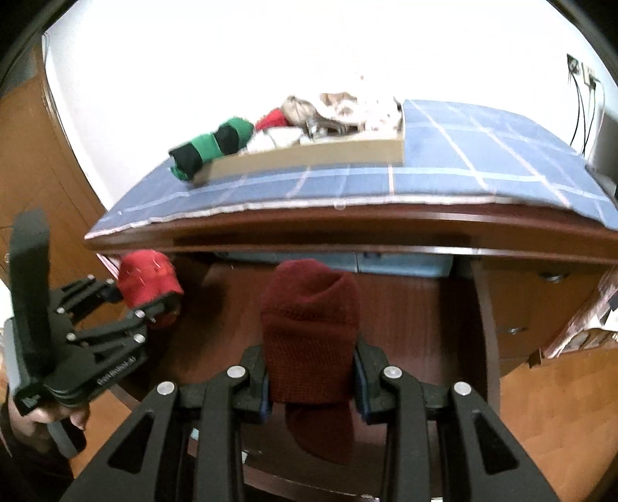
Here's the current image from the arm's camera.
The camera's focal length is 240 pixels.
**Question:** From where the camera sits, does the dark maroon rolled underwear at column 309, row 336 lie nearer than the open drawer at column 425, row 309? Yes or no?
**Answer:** yes

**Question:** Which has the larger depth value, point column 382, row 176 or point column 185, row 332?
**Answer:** point column 185, row 332

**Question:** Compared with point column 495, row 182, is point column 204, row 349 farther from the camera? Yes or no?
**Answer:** yes

